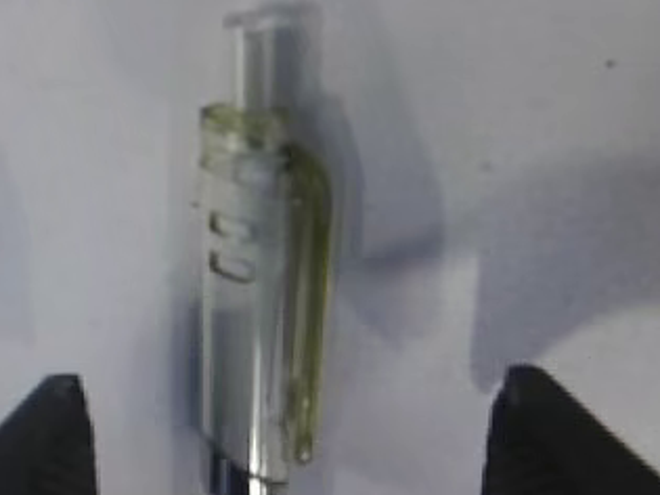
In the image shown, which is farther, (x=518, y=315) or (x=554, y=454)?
(x=518, y=315)

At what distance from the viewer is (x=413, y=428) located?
14.2 cm

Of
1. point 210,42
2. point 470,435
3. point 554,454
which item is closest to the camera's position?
point 554,454

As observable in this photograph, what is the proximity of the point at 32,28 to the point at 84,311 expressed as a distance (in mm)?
37

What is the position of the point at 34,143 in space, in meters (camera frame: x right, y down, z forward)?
(-0.036, -0.013, 0.125)

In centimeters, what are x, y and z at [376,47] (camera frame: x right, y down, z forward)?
(0.6, -2.4, 12.2)

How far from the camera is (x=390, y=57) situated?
0.402 ft

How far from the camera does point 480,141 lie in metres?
0.13

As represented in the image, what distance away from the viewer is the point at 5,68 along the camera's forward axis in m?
0.12

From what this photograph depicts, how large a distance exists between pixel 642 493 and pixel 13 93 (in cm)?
8.3

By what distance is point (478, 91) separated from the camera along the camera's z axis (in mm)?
124

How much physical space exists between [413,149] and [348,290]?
0.02 meters

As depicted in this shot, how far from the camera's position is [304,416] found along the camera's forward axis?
13.6 centimetres

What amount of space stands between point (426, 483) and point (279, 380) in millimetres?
30

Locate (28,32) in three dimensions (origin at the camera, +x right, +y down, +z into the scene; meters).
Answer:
(-0.036, -0.026, 0.120)

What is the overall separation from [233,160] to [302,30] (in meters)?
0.02

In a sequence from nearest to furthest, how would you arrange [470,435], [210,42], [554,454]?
[554,454], [210,42], [470,435]

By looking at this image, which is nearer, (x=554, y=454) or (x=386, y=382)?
(x=554, y=454)

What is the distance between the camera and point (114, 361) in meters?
0.14

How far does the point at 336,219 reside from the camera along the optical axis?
0.428 feet

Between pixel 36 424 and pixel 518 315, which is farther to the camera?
pixel 518 315

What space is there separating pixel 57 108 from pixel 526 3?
5.8 centimetres

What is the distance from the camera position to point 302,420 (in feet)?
0.45
